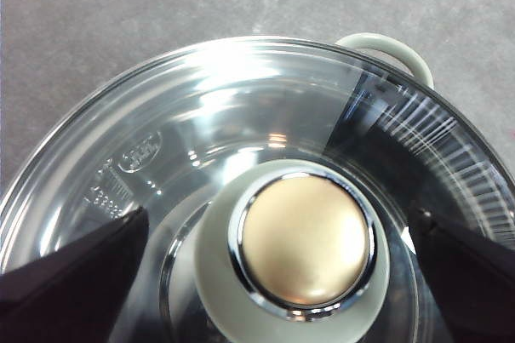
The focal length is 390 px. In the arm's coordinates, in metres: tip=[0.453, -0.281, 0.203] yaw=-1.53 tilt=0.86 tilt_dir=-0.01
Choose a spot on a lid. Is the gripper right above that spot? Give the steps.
Lid: pixel (174, 130)
Going straight down, the gripper lands at: (278, 217)
Error right in the picture ≈ -0.051 m
Error up in the picture ≈ 0.061 m
Picture right, in the arm's axes = (cos(yaw), sin(yaw)) = (cos(-1.53), sin(-1.53)) = (0.041, -0.999)
Picture up, in the arm's axes = (-sin(yaw), cos(yaw)) = (0.999, 0.041)
Move = error right · picture right + error up · picture up = -0.051 · (0.041, -0.999) + 0.061 · (0.999, 0.041) = (0.059, 0.053) m
Target = tip + move = (0.453, -0.281) + (0.059, 0.053) = (0.512, -0.228) m
Length of the move = √(0.059² + 0.053²) = 0.079 m
Lined up (within 0.02 m)? 0.079 ≥ 0.02, so no
